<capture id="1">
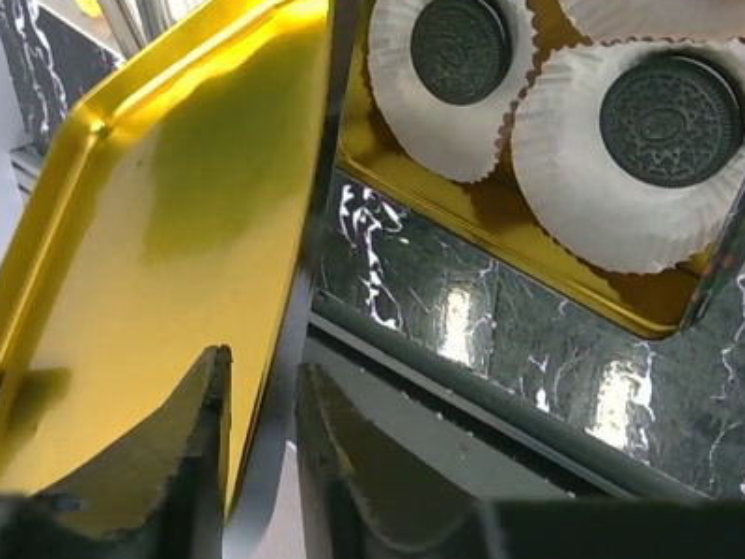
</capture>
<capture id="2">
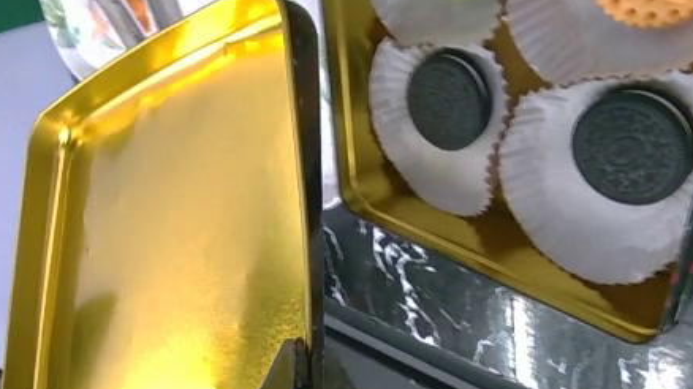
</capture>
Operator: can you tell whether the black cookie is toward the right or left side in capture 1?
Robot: right
